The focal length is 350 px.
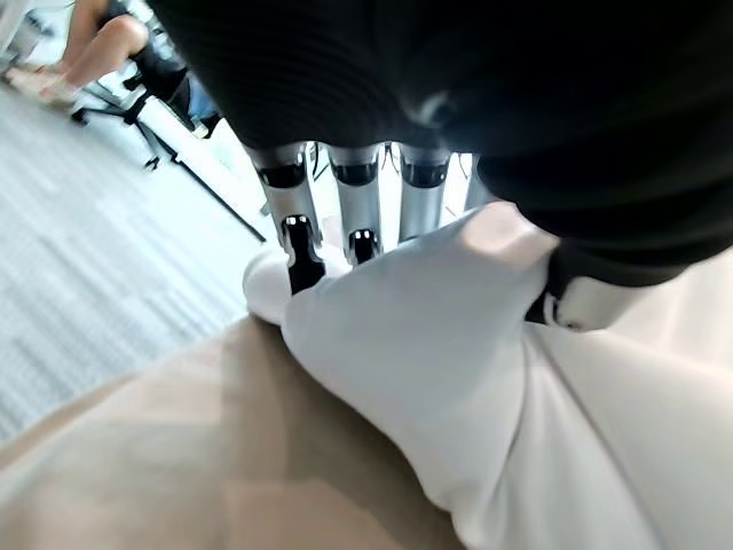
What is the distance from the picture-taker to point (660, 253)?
7.6 cm

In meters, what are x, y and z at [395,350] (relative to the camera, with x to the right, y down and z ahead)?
(0.007, 0.024, 0.128)

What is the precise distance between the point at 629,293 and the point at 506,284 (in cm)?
3.2

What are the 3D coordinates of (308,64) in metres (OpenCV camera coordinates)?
(-0.013, -0.042, 0.065)

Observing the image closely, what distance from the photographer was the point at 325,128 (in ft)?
0.266

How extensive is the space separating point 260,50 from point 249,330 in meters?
0.174

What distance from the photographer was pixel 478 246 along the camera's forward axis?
113 millimetres

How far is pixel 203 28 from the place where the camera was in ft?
0.203

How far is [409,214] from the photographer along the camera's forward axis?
14.5 cm

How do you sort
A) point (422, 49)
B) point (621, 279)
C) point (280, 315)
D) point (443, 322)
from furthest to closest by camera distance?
point (280, 315), point (443, 322), point (621, 279), point (422, 49)

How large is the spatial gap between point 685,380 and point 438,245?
108 mm

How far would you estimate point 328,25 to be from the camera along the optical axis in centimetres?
5.8

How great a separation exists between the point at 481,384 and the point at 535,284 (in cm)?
4.0

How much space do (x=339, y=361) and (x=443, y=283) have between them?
0.171 ft

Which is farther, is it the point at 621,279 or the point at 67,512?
the point at 67,512

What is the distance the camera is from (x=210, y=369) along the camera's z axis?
19.2cm

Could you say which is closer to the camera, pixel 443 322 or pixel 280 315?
pixel 443 322

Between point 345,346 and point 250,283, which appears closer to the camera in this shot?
point 345,346

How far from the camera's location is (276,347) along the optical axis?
206 millimetres

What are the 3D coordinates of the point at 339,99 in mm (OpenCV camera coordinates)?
(-8, -39, 72)

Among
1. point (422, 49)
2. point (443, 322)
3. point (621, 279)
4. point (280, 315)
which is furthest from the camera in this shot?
point (280, 315)

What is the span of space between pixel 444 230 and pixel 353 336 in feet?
0.170

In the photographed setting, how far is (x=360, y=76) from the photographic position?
0.066 meters
